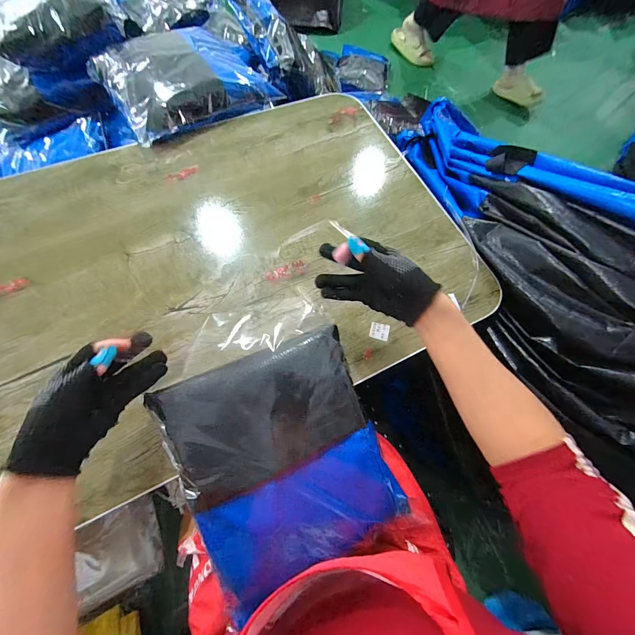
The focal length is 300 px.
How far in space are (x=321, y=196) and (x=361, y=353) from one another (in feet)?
1.025

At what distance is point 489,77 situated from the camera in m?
1.417

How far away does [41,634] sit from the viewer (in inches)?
9.95

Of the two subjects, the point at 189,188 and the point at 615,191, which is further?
the point at 189,188

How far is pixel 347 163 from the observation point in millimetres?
603

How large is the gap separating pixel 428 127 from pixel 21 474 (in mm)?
1018

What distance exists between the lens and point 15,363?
0.428 metres

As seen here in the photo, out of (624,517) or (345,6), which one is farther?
(345,6)

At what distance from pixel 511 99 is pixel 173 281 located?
1.761 m

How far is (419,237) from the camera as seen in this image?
22.17 inches

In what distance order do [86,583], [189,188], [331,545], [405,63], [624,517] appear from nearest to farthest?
[624,517] → [331,545] → [189,188] → [86,583] → [405,63]

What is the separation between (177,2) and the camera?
725 mm

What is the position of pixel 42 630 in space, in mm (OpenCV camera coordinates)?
(-230, 262, 254)

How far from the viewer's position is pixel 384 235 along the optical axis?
0.561 meters

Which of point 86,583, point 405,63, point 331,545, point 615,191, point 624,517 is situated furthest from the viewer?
point 405,63

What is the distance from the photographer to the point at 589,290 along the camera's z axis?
1.445 ft

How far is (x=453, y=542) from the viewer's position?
0.819 m

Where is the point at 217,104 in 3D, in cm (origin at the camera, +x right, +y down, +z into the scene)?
(-20.2, -42.9, 60.9)

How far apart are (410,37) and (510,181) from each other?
141.9 cm

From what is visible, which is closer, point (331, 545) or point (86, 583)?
point (331, 545)

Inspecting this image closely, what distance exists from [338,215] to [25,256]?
1.732 ft

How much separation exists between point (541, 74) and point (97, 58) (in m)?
1.994

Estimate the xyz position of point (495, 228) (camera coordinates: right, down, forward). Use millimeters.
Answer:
(315, -157, 537)
